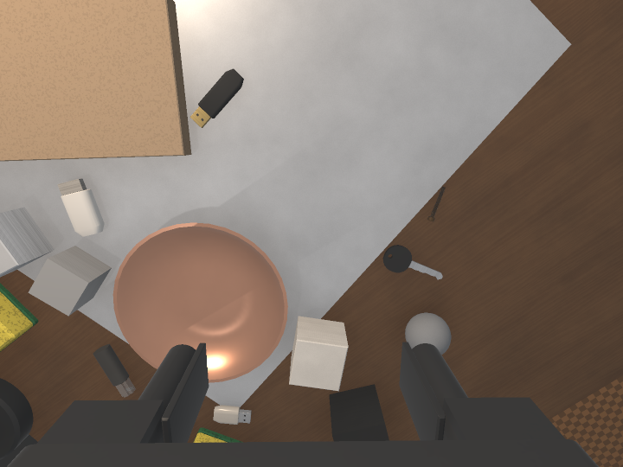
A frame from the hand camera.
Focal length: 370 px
Q1. Looking at this photo, what's the depth of the plug near (x=81, y=207)?
A: 12.3 inches
B: 21.5 inches
C: 37.6 inches
A1. A

Q2. If I drew a straight line from the bowl near (x=201, y=298) to the point at (x=343, y=310), how long would it be?
A: 5.3 inches
B: 11.3 inches
C: 2.4 inches
A2. A

Q3. Ranking the bowl near (x=201, y=298) and the USB stick near (x=217, y=97) by distance from the camera, which comes out farther?
A: the bowl
B: the USB stick
A3. A

Q4. How far into the scene is the block near (x=318, y=354), counting from the camera?
A: 23.1 inches
B: 12.3 inches
A4. B

Q5. Need to know the nearer one: the point at (x=184, y=30) or the key near (x=405, y=261).
A: the point at (x=184, y=30)
B: the key near (x=405, y=261)
A5. A

Q6. Of the point at (x=343, y=310) and the point at (x=73, y=50), which sits deeper in the scene?
A: the point at (x=343, y=310)
B: the point at (x=73, y=50)
A6. A

Q7. Estimate the camera's range to the ball near (x=428, y=331).
A: 24.6 inches
B: 12.6 inches
A7. B

